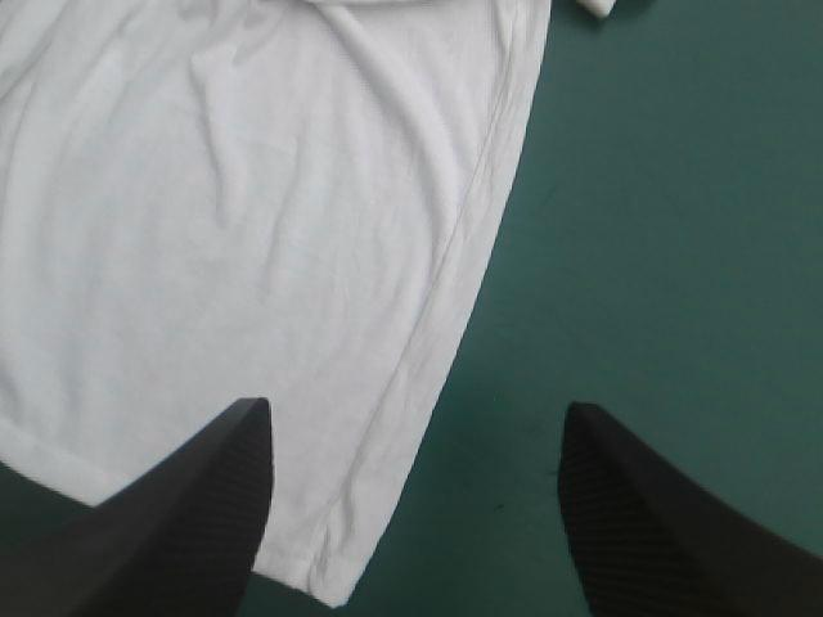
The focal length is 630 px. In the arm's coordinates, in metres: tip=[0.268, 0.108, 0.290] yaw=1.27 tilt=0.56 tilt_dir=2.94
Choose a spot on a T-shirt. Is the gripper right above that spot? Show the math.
T-shirt: pixel (255, 189)
Going straight down, the gripper lands at: (433, 418)
Error right in the image ≈ -0.099 m
Error up in the image ≈ 0.120 m
Image right, in the arm's axes = (cos(yaw), sin(yaw)) = (cos(1.27), sin(1.27)) = (0.296, 0.955)
Image up, in the arm's axes = (-sin(yaw), cos(yaw)) = (-0.955, 0.296)
Move = error right × image right + error up × image up = -0.099 × (0.296, 0.955) + 0.120 × (-0.955, 0.296) = (-0.144, -0.059) m
Goal = tip + move = (0.268, 0.108) + (-0.144, -0.059) = (0.124, 0.049) m
Distance to move = √((-0.144)² + (-0.059)²) = 0.156 m
Lined up (within 0.02 m)? 0.156 ≥ 0.02, so no
